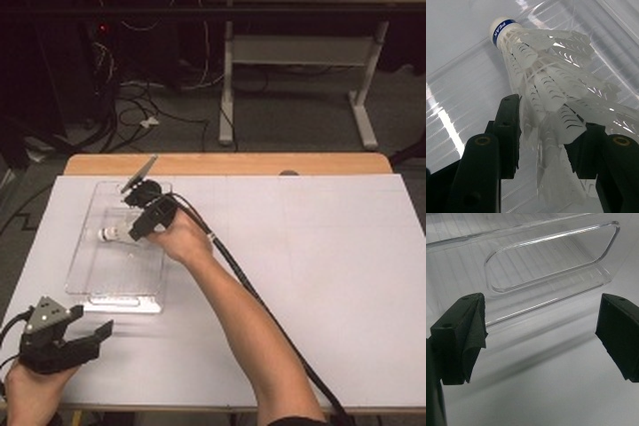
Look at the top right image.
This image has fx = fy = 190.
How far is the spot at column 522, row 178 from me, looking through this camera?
around 14.8 cm
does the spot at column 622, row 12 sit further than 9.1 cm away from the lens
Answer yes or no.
yes
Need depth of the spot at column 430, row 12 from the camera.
around 19.2 cm
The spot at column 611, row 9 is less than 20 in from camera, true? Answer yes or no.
yes
